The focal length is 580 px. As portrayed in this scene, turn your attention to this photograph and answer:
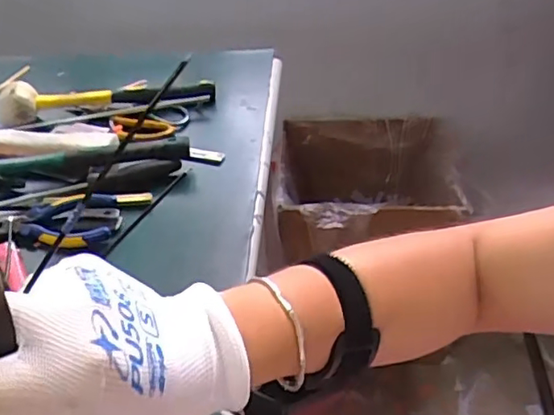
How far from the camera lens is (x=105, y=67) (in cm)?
94.8

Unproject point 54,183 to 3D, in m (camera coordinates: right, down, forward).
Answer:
(-0.259, -0.028, 0.656)

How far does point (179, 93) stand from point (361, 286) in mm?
530

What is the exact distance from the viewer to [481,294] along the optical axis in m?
0.365

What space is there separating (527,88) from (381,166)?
51.8 cm

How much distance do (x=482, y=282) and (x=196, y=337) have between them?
201mm

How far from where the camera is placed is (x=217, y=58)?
884mm

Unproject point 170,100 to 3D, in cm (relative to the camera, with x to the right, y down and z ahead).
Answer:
(-14.6, -14.7, 77.8)

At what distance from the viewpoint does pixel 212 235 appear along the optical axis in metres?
0.576

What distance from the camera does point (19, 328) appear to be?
19.4 centimetres

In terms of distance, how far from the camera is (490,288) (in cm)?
36.3

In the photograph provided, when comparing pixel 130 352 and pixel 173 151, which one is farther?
pixel 173 151

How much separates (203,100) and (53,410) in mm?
626

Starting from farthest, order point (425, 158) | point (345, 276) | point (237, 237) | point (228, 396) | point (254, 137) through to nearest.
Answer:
point (425, 158) → point (254, 137) → point (237, 237) → point (345, 276) → point (228, 396)

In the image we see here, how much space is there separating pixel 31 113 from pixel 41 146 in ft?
0.349

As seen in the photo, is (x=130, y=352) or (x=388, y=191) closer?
(x=130, y=352)

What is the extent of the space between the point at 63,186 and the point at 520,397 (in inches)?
42.37

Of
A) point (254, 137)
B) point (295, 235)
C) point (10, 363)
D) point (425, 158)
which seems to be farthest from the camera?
point (425, 158)

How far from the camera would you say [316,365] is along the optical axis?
12.39 inches

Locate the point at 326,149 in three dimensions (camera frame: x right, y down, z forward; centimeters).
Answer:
(12.1, -14.3, 143.0)

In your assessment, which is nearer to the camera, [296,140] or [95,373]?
[95,373]

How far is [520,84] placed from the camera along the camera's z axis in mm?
1618

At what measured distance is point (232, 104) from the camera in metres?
0.791
